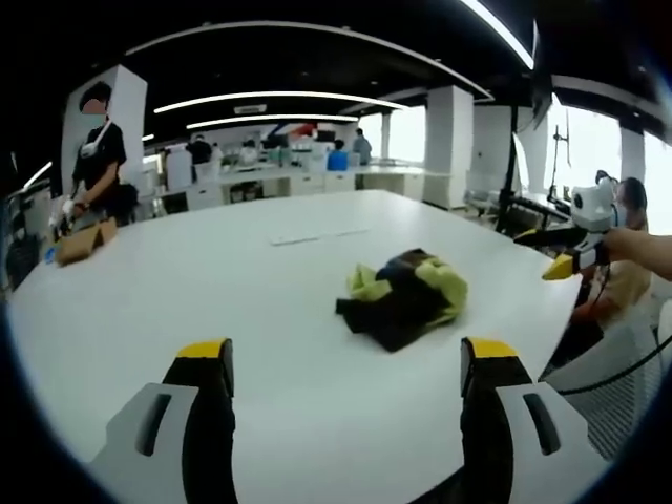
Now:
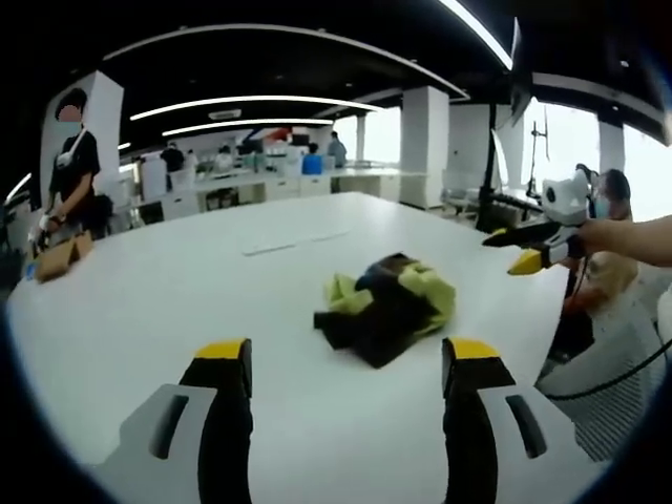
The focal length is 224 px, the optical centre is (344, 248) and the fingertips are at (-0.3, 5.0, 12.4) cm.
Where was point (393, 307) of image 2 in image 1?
[411, 299]
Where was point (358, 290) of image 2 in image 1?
[378, 280]
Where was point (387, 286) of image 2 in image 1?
[405, 279]
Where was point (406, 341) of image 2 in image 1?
[420, 330]
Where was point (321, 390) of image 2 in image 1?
[338, 370]
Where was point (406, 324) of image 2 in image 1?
[421, 315]
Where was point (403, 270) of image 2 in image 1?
[421, 263]
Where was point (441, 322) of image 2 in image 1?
[453, 314]
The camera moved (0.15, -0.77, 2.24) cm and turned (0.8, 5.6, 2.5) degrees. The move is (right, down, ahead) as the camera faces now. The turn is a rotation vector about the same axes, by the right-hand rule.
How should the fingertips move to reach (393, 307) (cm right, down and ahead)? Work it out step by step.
Same point in image 1: (411, 299)
Lens distortion: small
Corrected for the turn = (411, 299) rotated by (-0.8, -5.6, -2.5) degrees = (390, 299)
Disparity in y = 299 - 307 = -8 px, too small to triangulate
Depth ≈ 27.8 cm
Right of the camera ≈ 6.3 cm
Down from the camera ≈ 7.7 cm
From the fingertips = (right, down, depth) - fingertips = (6.3, 7.7, 27.8) - (-0.3, 5.0, 12.4) = (6.6, 2.7, 15.4) cm
Between the fingers? no
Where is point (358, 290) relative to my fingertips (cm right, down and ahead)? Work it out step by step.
Same point in image 1: (378, 280)
Lens distortion: small
Corrected for the turn = (378, 280) rotated by (-0.8, -5.6, -2.5) degrees = (357, 282)
Disparity in y = 282 - 290 = -8 px, too small to triangulate
Depth ≈ 31.5 cm
Right of the camera = (x - centre x) · depth / focal length = (358 - 344) · 31.5 / 224 = 2.0 cm
Down from the camera = (y - centre y) · depth / focal length = (290 - 248) · 31.5 / 224 = 5.9 cm
From the fingertips = (right, down, depth) - fingertips = (2.0, 5.9, 31.5) - (-0.3, 5.0, 12.4) = (2.3, 0.9, 19.1) cm
Between the fingers? no
